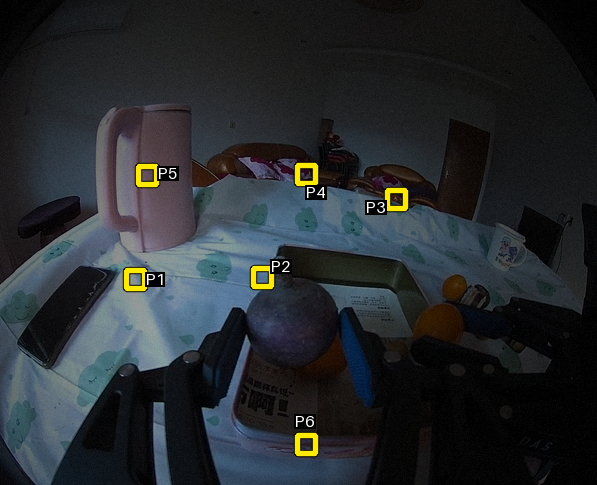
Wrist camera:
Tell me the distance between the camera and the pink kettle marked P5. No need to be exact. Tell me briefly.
25 cm or so.
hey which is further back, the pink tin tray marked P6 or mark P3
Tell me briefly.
Looks like mark P3.
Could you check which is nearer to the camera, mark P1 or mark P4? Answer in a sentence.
Mark P1 is nearer.
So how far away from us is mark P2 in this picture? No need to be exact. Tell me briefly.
Estimated at 27 cm.
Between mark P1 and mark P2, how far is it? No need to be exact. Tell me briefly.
Straight line: 16 cm.
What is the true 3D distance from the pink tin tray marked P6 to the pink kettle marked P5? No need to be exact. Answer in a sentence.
My estimate is 33 cm.
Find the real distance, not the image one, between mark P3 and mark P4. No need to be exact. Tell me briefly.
About 143 cm apart.
